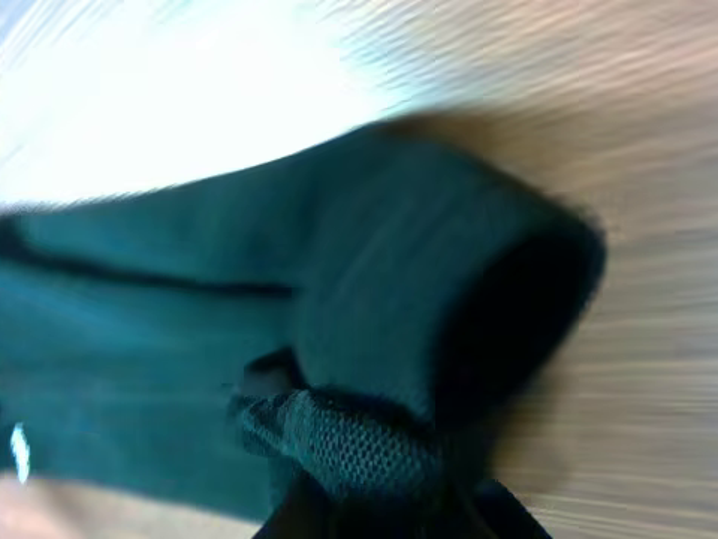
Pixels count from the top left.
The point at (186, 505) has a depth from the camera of 272 mm.
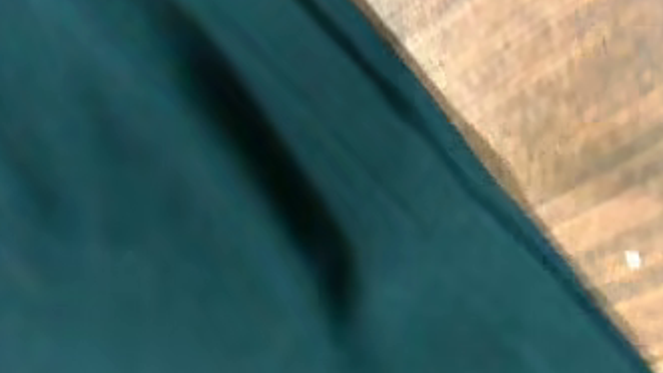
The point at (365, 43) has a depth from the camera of 134 mm.
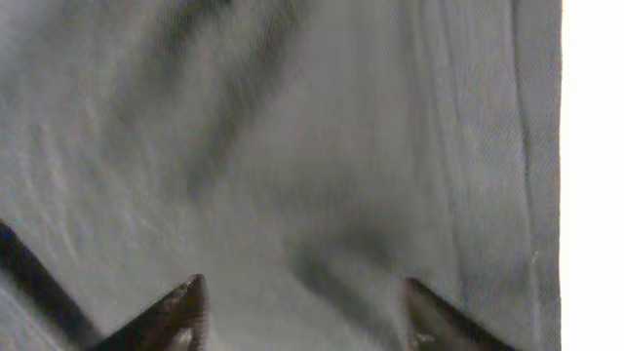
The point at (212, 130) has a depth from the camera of 113 mm.
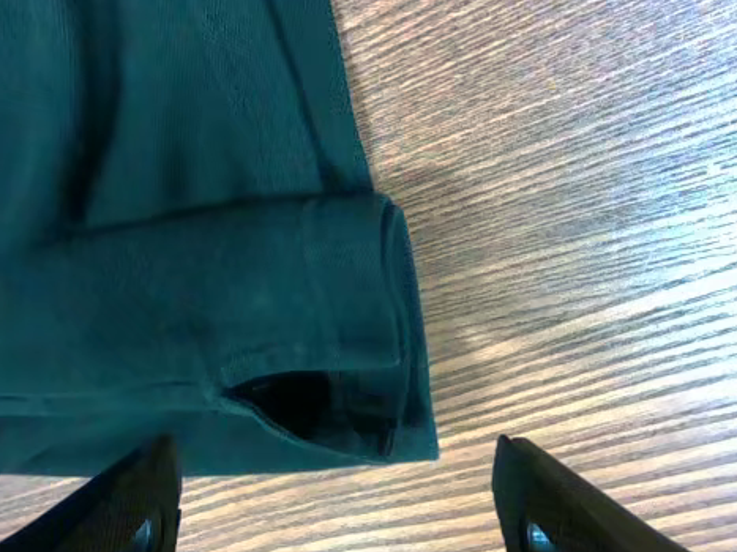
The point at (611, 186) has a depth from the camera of 126 mm.
